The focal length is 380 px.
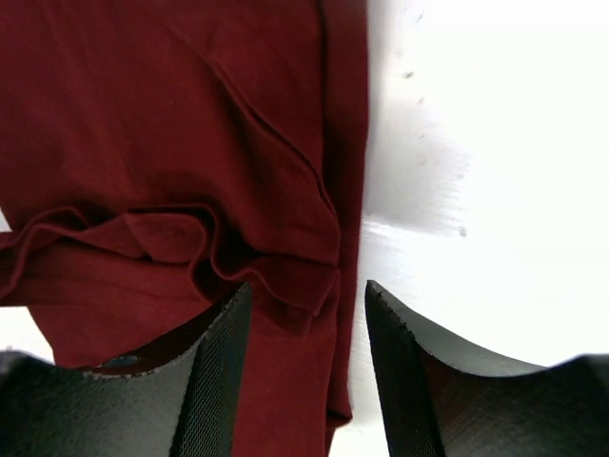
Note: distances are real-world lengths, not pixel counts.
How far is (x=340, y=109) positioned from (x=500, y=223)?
88mm

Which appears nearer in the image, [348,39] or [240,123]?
[348,39]

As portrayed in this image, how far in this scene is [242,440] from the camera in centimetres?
22.2

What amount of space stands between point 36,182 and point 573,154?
26.9cm

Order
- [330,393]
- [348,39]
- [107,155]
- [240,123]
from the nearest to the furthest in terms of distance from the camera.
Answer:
[348,39], [240,123], [107,155], [330,393]

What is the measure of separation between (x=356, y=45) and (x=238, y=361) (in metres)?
0.121

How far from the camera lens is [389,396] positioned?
105 mm

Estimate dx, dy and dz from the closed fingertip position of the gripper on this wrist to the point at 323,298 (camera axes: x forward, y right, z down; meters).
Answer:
(0.026, 0.006, 0.012)

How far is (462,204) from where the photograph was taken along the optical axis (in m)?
0.168

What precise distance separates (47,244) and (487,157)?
9.33 inches

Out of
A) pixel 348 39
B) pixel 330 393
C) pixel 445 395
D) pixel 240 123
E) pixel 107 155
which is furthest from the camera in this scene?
pixel 330 393

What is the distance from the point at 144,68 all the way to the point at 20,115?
0.282 ft

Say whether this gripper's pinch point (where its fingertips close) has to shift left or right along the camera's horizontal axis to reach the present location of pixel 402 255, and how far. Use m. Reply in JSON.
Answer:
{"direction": "right", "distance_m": 0.047}

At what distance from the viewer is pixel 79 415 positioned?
4.4cm

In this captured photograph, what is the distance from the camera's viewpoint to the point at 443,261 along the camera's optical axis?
18.3cm

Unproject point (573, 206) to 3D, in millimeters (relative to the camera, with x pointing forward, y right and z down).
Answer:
(157, 111, -12)

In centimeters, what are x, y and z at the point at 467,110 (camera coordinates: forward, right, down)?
(15.0, 6.3, -5.0)

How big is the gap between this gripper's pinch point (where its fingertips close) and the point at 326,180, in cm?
4.7

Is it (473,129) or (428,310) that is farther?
(428,310)

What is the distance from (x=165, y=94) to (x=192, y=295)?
0.321ft

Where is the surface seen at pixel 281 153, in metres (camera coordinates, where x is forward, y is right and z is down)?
(0.163, -0.013, -0.035)

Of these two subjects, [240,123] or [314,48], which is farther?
[240,123]

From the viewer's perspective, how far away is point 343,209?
17.4 centimetres

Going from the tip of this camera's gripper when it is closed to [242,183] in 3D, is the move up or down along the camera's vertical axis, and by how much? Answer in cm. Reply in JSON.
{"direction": "up", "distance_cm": 4.1}

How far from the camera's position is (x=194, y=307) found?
196 mm

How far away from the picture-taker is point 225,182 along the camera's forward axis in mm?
174

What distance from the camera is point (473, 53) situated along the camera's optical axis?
0.463 ft
